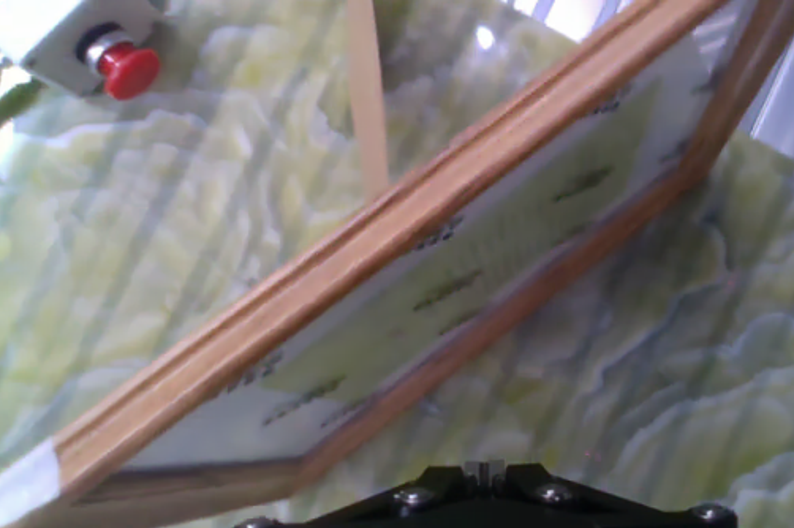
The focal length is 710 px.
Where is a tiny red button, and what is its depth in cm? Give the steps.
Position in the image: (130, 65)
Edges: (106, 78), (157, 58)
Size in pixels = √((157 − 106)² + (78 − 58)²) = 55 px
Physical size ≈ 3.0 cm
Distance = focal length × physical size ÷ size in pixels = 710 × 3.0 ÷ 55 = 38.7 cm
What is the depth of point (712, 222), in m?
0.481
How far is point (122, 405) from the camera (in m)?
0.198
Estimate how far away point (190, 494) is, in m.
0.292
